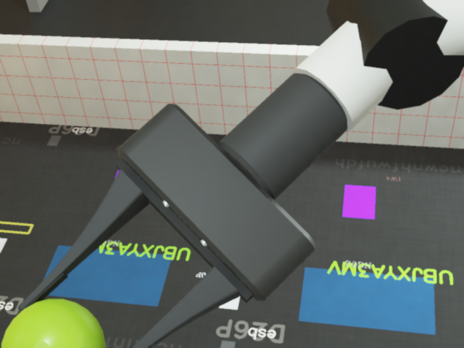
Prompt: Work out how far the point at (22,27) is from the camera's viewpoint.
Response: 101.5 in

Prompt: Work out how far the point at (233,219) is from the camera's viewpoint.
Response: 17.2 in

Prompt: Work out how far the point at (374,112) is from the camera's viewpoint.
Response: 37.3 in

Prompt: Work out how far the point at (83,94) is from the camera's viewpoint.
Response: 39.8 in

